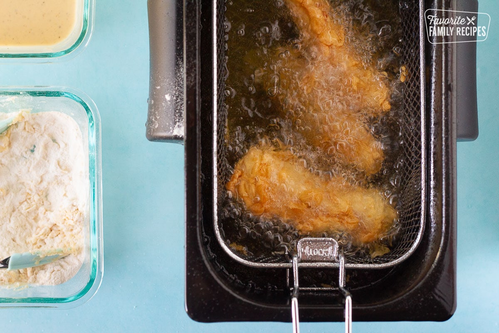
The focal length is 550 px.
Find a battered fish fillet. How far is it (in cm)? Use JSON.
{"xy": [308, 197], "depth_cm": 43.2}
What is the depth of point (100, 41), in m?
0.486
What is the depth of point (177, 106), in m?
0.394
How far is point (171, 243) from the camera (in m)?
0.489
